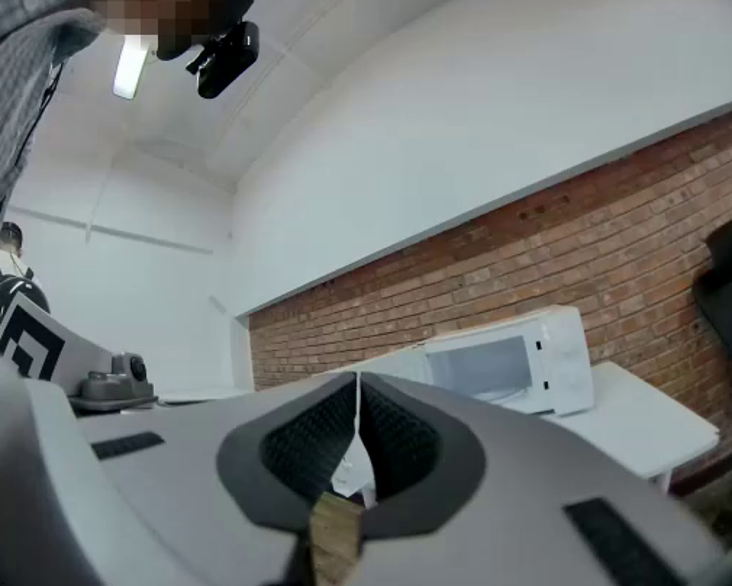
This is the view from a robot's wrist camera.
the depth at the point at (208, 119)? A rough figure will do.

Around 148 cm

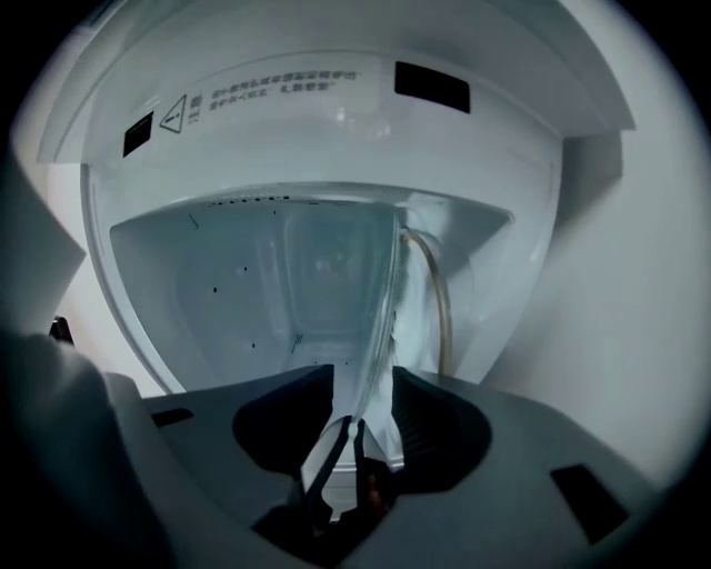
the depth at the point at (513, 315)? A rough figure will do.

Around 7 cm

